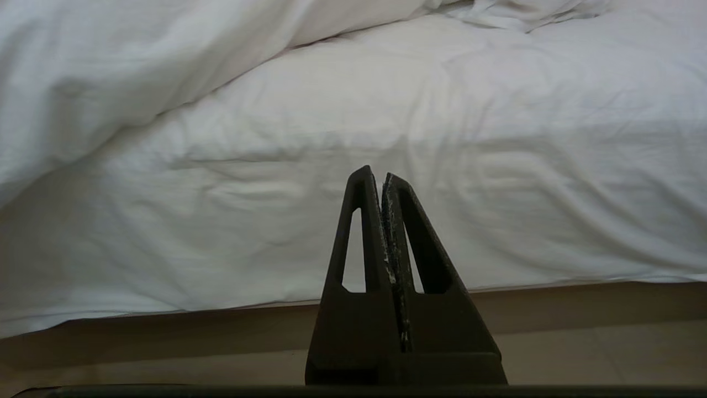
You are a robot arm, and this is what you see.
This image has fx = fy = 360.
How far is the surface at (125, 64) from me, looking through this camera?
~11.7 in
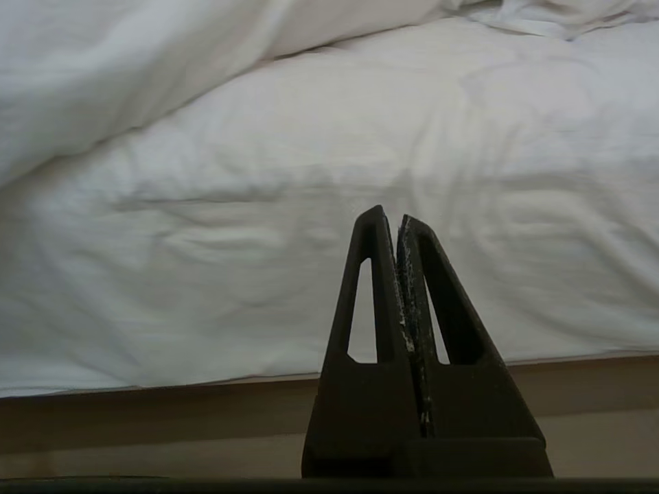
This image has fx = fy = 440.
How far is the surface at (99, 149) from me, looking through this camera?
~14.5 in
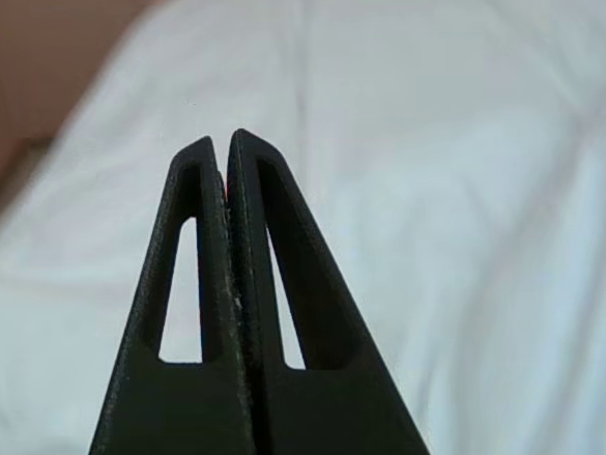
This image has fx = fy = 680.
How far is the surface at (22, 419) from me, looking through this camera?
~16.9 in
